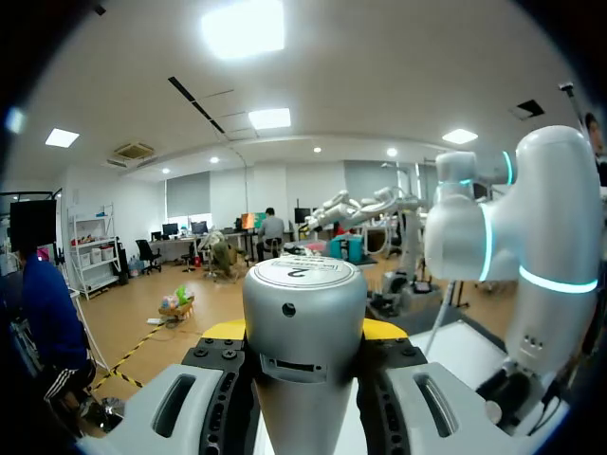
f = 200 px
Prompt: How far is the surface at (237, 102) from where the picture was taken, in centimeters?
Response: 208.0 cm

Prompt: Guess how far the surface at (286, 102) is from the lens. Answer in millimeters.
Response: 2290 mm

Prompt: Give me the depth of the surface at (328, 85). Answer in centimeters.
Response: 191.6 cm

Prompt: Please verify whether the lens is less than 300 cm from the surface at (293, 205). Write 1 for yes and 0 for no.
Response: 0

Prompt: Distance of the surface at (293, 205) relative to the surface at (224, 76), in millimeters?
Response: 3403 mm

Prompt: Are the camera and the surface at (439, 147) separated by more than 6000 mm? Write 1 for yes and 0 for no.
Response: 0

